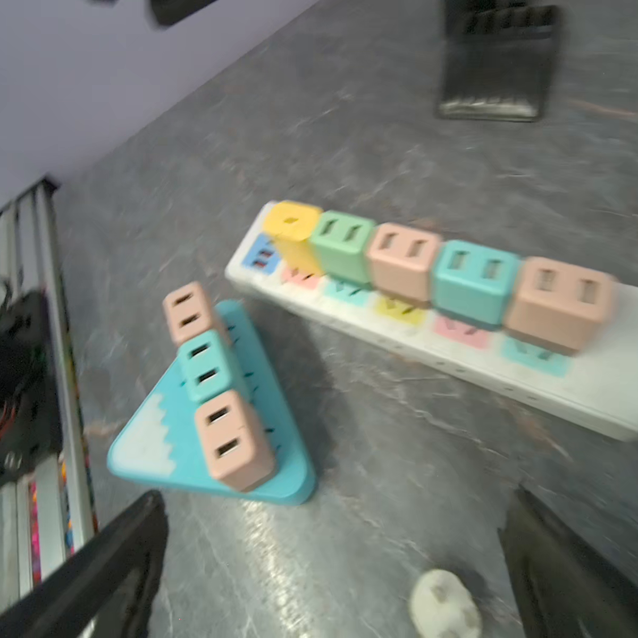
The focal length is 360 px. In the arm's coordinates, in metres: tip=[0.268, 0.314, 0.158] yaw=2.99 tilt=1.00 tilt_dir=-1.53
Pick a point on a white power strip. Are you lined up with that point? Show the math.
White power strip: at (601, 388)
Spot straight below the gripper: (402, 522)
Gap right in the picture ≈ 0.114 m
Gap up in the picture ≈ 0.059 m
Picture right, in the arm's axes = (cos(yaw), sin(yaw)) = (cos(2.99), sin(2.99)) = (-0.989, 0.151)
Picture up, in the arm's axes = (-sin(yaw), cos(yaw)) = (-0.151, -0.989)
Move = gap right × picture right + gap up × picture up = 0.114 × (-0.989, 0.151) + 0.059 × (-0.151, -0.989) = (-0.122, -0.041) m
Target = tip + move = (0.268, 0.314) + (-0.122, -0.041) = (0.146, 0.273) m
Distance to move = √((-0.122)² + (-0.041)²) = 0.129 m
Lined up (within 0.02 m)? 0.129 ≥ 0.02, so no
